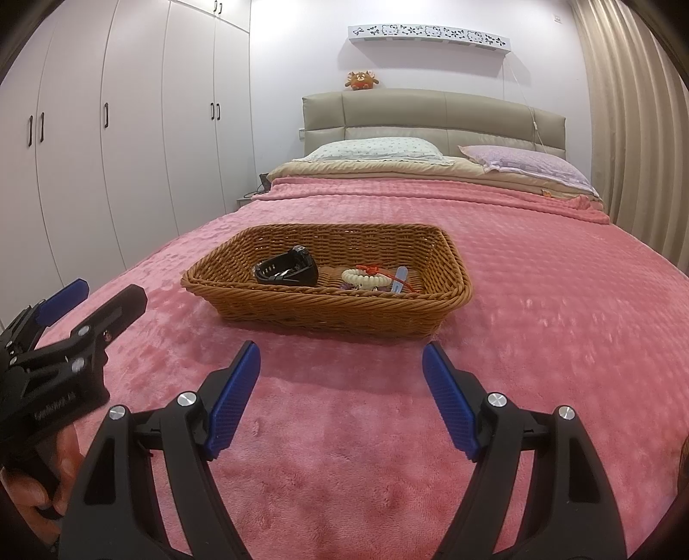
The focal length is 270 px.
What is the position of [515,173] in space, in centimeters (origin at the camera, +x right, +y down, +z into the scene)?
(77.8, -48.3, 94.7)

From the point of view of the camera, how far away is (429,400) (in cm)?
17.6

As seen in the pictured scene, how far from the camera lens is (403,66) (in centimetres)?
139.8

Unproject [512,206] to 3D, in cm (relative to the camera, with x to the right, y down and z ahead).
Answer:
(63.3, -27.4, 82.3)

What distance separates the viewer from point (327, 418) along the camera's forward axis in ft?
0.55

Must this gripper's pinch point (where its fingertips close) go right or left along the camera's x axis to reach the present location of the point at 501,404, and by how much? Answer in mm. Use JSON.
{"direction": "right", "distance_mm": 46}

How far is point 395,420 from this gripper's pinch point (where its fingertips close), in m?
0.08

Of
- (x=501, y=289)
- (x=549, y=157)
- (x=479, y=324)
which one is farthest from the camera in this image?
(x=549, y=157)

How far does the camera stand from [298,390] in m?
0.19

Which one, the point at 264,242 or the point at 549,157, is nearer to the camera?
the point at 264,242

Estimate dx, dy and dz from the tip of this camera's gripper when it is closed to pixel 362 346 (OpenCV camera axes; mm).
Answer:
(16, 24, 106)

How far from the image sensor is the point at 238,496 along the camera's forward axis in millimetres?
111

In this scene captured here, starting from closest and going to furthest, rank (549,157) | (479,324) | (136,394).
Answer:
(136,394) < (479,324) < (549,157)

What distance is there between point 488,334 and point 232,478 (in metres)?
0.25

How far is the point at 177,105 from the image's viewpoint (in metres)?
1.04

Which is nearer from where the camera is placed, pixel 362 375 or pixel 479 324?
pixel 362 375

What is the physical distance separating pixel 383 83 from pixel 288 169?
1.09 meters

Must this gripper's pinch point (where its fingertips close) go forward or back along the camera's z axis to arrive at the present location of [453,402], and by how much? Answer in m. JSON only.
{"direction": "back", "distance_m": 0.053}

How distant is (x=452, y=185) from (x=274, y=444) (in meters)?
1.09

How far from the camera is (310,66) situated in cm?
151.6

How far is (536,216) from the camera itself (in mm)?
707

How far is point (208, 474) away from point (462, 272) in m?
0.23

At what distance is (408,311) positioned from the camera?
196 millimetres

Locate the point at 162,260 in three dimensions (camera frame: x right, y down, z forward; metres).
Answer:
(-0.381, -0.041, 0.463)

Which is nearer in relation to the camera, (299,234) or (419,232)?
(419,232)

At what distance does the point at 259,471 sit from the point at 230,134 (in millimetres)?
2019

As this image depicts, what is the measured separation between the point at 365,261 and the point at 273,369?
20.2 centimetres
